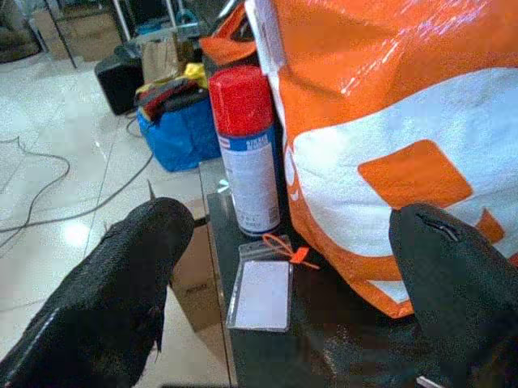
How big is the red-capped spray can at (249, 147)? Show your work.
True span ≈ 18.7 cm
Edges: (234, 67), (266, 232)
Span in pixels = √((266 - 234)² + (232 - 67)²) = 168 px
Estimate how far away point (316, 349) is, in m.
0.296
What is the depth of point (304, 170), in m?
0.260
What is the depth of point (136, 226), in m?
0.077
